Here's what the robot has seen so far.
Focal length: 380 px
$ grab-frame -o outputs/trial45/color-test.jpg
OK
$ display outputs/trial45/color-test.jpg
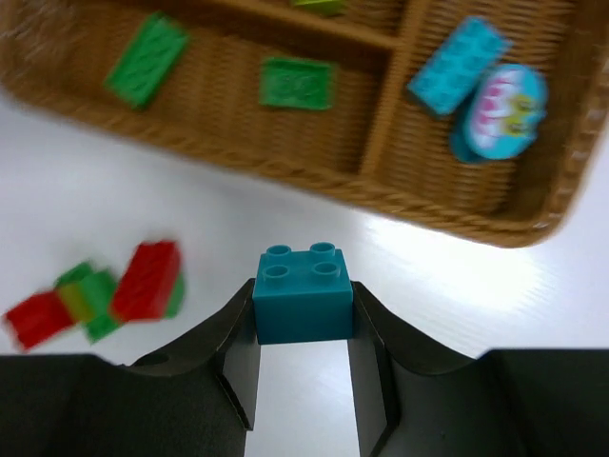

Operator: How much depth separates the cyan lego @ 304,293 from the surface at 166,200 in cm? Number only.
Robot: 18.8
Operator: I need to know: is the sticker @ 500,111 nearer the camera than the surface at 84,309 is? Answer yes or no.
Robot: Yes
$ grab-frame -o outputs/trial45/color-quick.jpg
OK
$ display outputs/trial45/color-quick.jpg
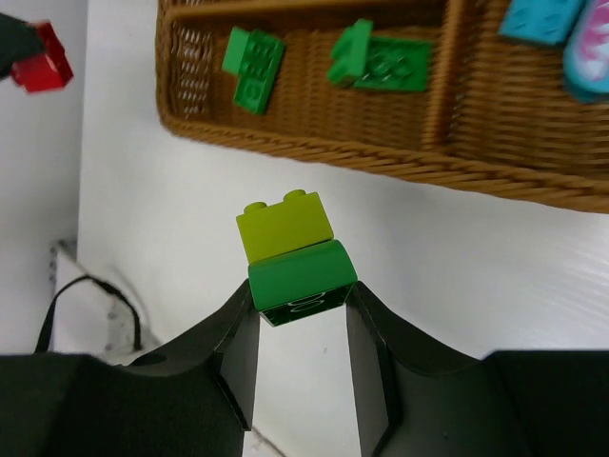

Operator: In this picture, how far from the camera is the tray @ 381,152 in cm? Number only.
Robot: 22.8
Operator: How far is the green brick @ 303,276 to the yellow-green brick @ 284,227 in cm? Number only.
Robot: 2.5
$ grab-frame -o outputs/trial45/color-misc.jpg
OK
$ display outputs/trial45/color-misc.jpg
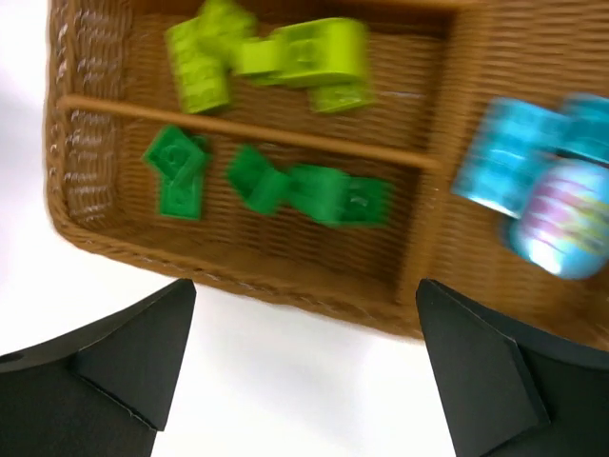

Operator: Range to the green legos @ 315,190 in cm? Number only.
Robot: 23.4
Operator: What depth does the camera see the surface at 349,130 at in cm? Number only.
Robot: 27.1
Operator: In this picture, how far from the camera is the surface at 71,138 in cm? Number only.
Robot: 27.6
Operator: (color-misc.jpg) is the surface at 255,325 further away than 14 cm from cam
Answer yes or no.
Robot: Yes
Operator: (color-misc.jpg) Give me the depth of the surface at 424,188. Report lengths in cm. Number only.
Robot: 21.4
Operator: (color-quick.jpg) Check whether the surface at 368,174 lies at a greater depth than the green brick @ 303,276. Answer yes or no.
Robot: Yes
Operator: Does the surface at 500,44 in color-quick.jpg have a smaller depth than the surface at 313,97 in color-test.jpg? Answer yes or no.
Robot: Yes
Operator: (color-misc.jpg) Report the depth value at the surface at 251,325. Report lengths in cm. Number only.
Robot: 31.7
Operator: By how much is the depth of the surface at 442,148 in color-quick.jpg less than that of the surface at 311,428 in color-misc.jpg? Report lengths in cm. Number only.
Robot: 8.9
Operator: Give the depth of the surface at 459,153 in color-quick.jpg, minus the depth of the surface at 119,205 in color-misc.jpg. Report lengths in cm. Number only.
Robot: -7.4
